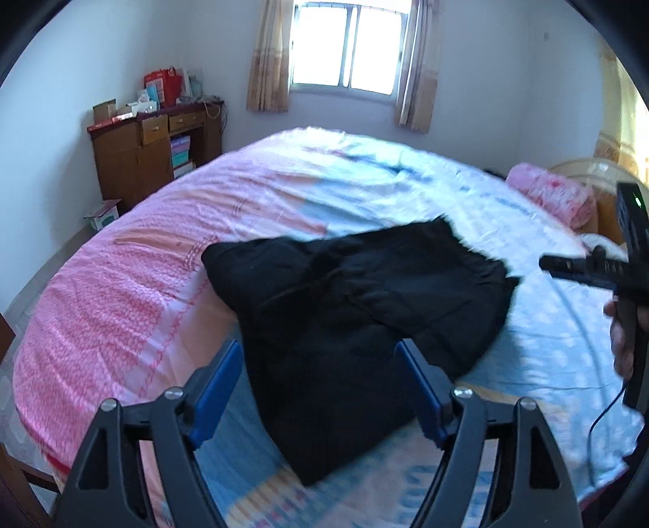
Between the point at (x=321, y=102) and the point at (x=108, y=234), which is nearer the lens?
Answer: point at (x=108, y=234)
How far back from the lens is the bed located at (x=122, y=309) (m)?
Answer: 0.169
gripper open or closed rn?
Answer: Open
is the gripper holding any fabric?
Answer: No
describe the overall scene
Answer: A bedroom seen from a gripper-mounted camera, with a black cloth lying on a bed covered in a pink, blue and white patterned sheet. A wooden desk with assorted items on top stands in the far left corner, and a bright window with curtains is on the back wall. A hand holding a black device is visible at the right edge.
